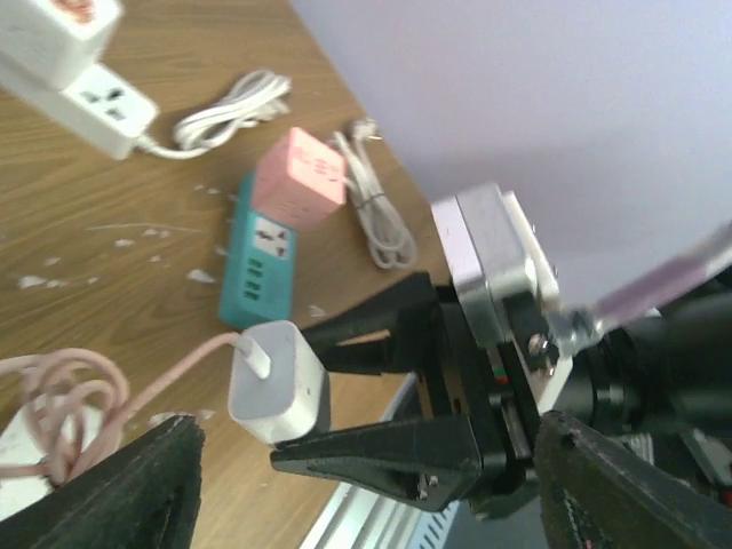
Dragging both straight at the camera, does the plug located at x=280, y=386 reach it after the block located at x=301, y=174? No
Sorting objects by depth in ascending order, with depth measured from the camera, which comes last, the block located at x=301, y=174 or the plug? The block
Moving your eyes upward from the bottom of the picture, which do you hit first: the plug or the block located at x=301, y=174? The plug
